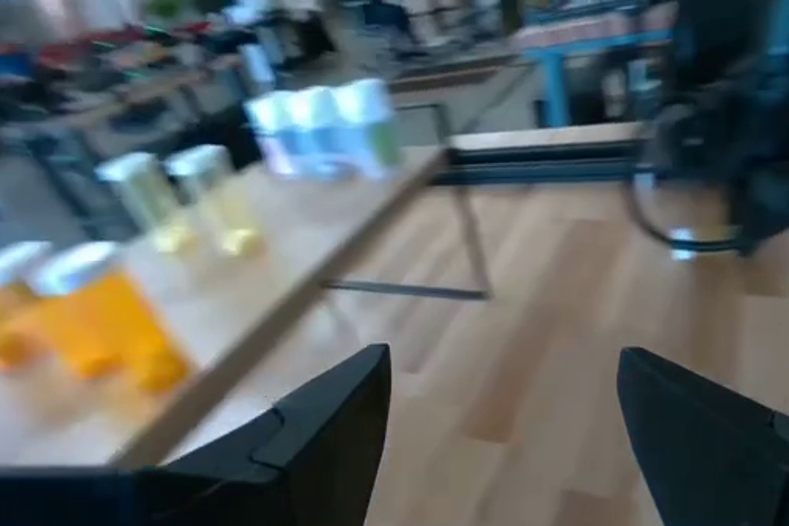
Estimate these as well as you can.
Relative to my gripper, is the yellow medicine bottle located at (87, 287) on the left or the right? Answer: Left, that's it.
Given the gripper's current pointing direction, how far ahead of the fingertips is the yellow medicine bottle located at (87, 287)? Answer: The yellow medicine bottle located at (87, 287) is 3.0 inches ahead.
